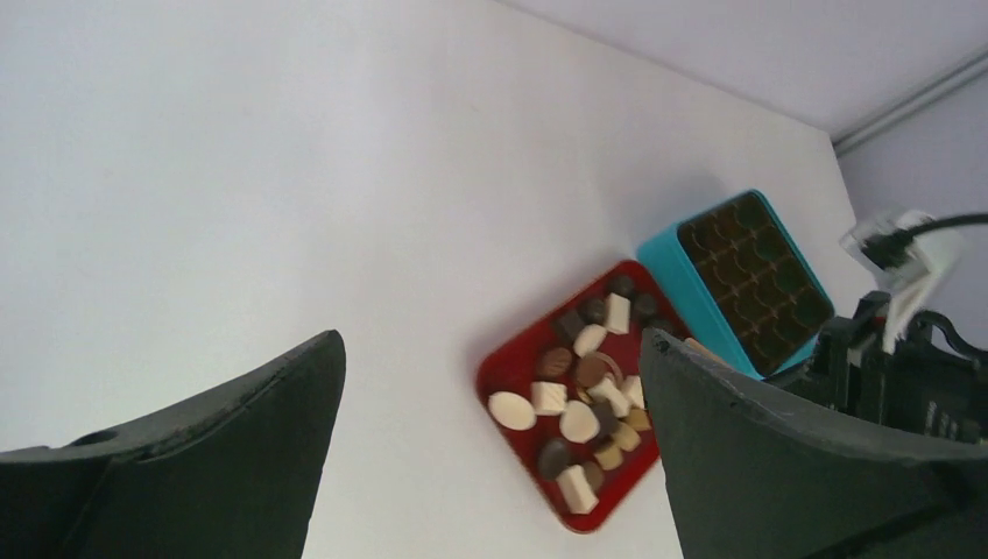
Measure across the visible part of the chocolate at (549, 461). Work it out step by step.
True span ≈ 3.2 cm
Opposite edges: (538, 473), (566, 445)
Span in the image = sqrt((566 - 538)^2 + (473 - 445)^2) = 40 px
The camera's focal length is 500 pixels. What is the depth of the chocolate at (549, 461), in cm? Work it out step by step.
Depth = focal length * true span / span in the image = 500 * 3.2 / 40 = 40.0 cm
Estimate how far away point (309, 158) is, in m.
0.431
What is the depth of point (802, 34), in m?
0.658
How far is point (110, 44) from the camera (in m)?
0.395
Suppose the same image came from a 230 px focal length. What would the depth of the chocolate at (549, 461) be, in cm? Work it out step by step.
Depth = focal length * true span / span in the image = 230 * 3.2 / 40 = 18.4 cm
